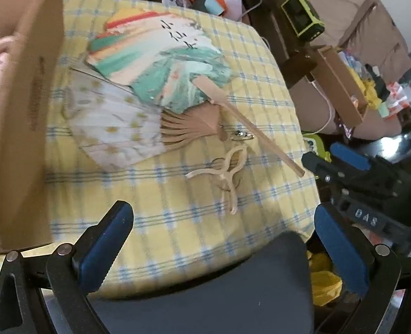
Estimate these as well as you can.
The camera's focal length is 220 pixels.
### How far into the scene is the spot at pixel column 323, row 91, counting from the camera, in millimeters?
805 millimeters from the camera.

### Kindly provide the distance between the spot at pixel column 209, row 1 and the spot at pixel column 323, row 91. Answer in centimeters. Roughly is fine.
Roughly 60 centimeters in a straight line.

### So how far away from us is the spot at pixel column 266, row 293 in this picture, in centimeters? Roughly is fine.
Depth: 21 centimeters.

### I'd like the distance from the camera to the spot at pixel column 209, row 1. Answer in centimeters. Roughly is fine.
The spot at pixel column 209, row 1 sits about 58 centimeters away.

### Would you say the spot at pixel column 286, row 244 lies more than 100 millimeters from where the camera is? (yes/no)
Yes

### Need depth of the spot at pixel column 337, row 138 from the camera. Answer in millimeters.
The camera is 976 millimeters from the spot at pixel column 337, row 138.

